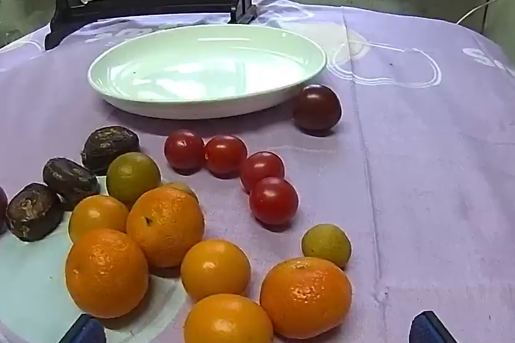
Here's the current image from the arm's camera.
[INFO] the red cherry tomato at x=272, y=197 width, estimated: 29 millimetres
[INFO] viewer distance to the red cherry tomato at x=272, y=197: 226 millimetres
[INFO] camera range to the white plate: 416 millimetres
